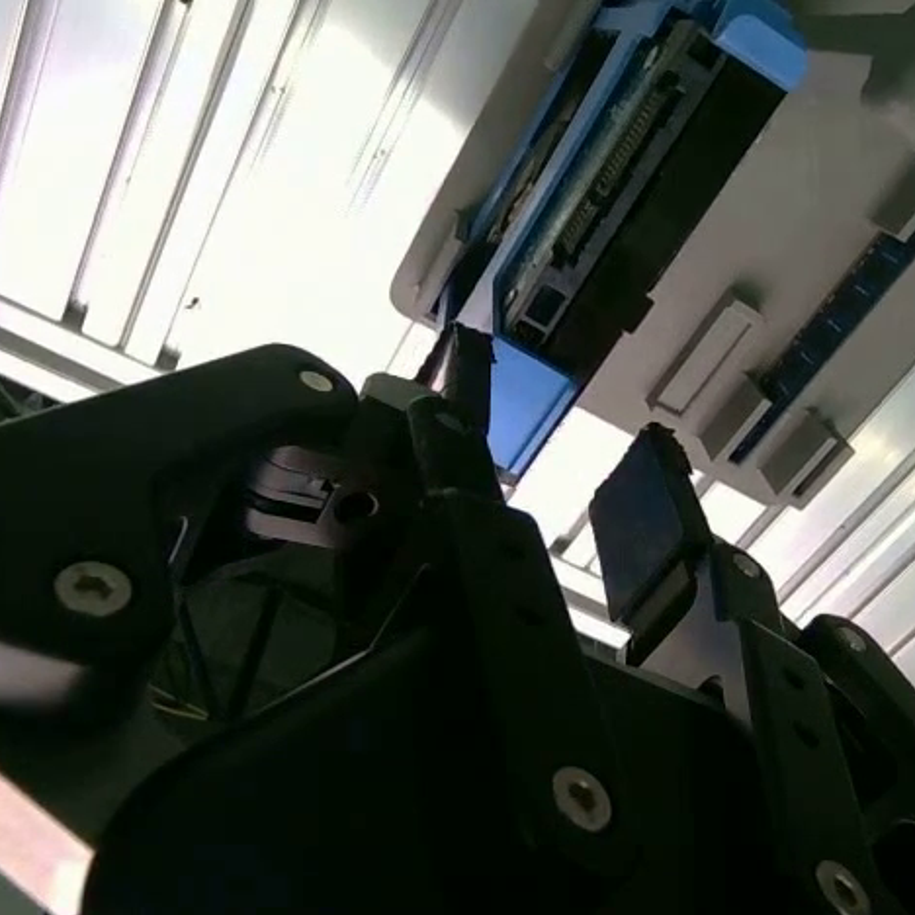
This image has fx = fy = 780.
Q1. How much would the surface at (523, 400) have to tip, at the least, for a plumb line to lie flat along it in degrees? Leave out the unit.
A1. 89

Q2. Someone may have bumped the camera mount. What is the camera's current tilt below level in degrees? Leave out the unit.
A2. 61

